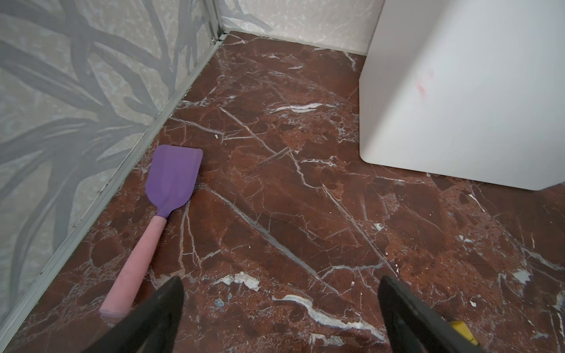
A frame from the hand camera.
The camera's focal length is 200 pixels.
Question: Starting from the centre of the picture, which direction leads toward the pink handle, right or left?
Answer: left

Question: Does a leftward nudge carry the pink handle toward the centre or away from the centre of the image?
Answer: away from the centre

